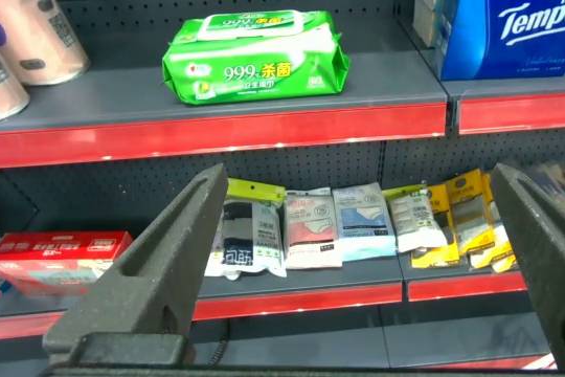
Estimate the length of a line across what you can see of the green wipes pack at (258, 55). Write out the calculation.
Physical size ≈ 18.6 cm
Opposite edges: (163, 63), (340, 49)
Size in pixels = √((340 − 163)² + (63 − 49)²) = 178 px
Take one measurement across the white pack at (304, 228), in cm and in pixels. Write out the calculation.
Physical size ≈ 11.0 cm
Opposite edges: (285, 230), (335, 227)
Size in pixels = √((335 − 285)² + (230 − 227)²) = 50 px
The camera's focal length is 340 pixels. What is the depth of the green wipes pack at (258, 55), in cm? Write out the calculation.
Depth = focal length × physical size / size in pixels = 340 × 18.6 / 178 = 35.5 cm
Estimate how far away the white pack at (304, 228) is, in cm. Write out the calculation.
Depth = focal length × physical size / size in pixels = 340 × 11.0 / 50 = 74.8 cm
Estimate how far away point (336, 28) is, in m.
0.57
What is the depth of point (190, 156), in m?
0.76
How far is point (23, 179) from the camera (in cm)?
76.9
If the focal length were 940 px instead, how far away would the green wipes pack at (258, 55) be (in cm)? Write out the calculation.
Depth = focal length × physical size / size in pixels = 940 × 18.6 / 178 = 98.2 cm
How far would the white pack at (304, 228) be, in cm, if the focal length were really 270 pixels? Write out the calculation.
Depth = focal length × physical size / size in pixels = 270 × 11.0 / 50 = 59.4 cm
